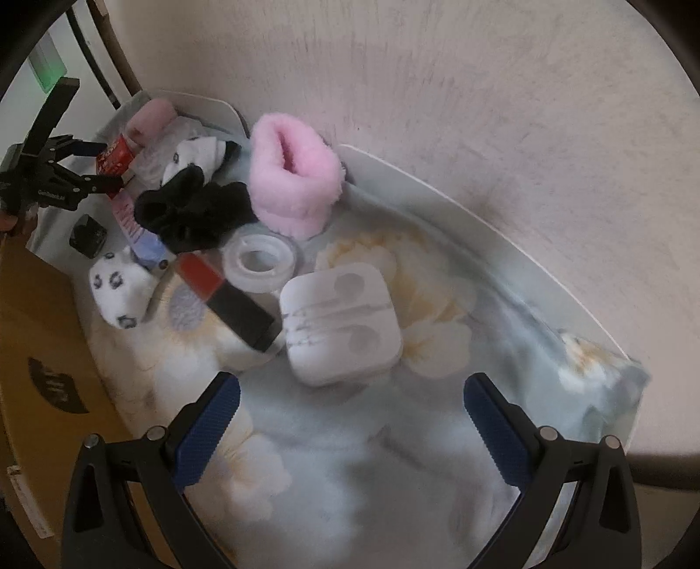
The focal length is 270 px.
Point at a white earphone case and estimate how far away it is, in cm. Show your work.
Position in the image: (341, 322)
Edges: (326, 269), (353, 382)
Apparent size = sqrt((353 - 326)^2 + (382 - 269)^2) = 116 px
Physical size ≈ 6.0 cm
Depth = focal length * physical size / apparent size = 270 * 6.0 / 116 = 14.0 cm
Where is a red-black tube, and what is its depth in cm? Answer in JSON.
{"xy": [228, 300], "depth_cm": 13.3}
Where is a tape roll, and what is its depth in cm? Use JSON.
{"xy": [260, 261], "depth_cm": 14.9}
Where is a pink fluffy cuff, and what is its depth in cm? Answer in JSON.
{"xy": [295, 180], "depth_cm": 12.0}
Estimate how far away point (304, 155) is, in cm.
12.6
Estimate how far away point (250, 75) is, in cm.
10.7
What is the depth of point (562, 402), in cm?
11.7
